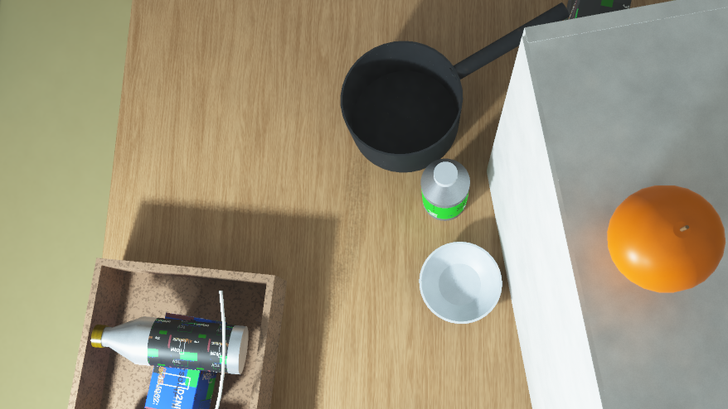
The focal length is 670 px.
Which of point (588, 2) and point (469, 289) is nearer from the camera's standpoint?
point (588, 2)

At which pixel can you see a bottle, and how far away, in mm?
(176, 344), 862 mm

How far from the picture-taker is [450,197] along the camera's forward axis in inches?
34.02

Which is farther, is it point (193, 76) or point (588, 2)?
point (193, 76)

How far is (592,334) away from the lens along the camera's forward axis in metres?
0.507

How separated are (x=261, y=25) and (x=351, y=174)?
29.3 cm

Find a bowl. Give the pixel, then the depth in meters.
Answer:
[460, 282], 0.949 meters

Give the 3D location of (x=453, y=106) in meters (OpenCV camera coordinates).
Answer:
(0.136, -0.149, 1.007)

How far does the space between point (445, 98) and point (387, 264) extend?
0.268m

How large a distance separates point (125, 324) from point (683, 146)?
703 millimetres

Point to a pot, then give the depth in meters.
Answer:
(414, 98), 1.017 meters

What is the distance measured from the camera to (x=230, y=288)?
0.985m

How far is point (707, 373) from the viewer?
1.614ft

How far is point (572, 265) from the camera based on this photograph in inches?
20.44

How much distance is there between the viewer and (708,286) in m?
0.505

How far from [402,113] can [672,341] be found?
0.593m

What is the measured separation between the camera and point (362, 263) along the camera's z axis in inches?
38.37

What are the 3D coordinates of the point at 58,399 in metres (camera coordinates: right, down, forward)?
(-0.779, 0.498, 1.698)

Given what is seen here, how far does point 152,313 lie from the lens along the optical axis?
3.247 feet

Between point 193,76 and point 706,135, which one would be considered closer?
point 706,135
